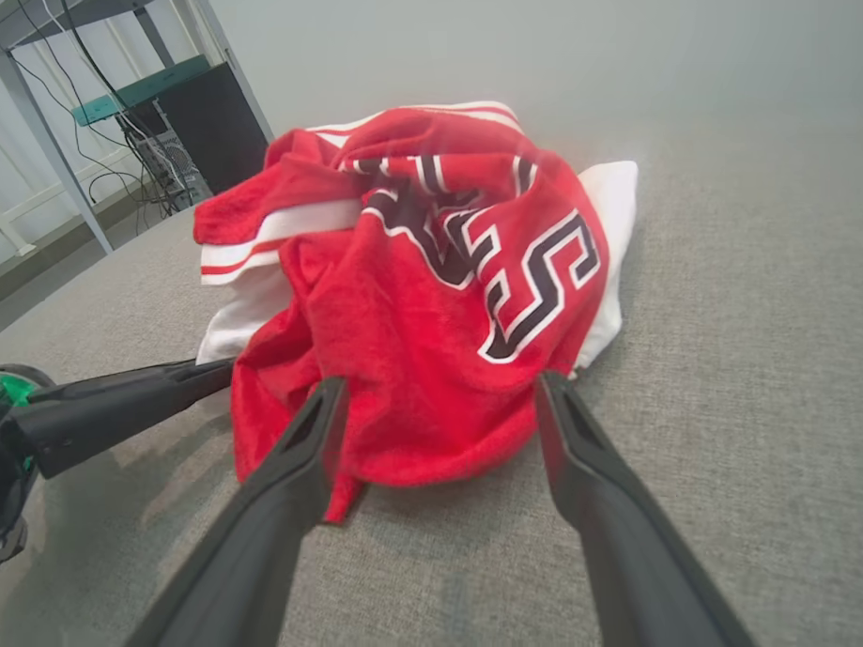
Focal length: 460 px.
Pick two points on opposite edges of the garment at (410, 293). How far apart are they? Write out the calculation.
Actual size: about 18.0 cm
Edges: (225, 356), (634, 218)
Size in pixels = sqrt((634 - 225)^2 + (356 - 218)^2) = 432 px
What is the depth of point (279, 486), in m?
0.07
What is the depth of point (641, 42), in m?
0.56
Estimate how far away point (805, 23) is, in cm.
48.9
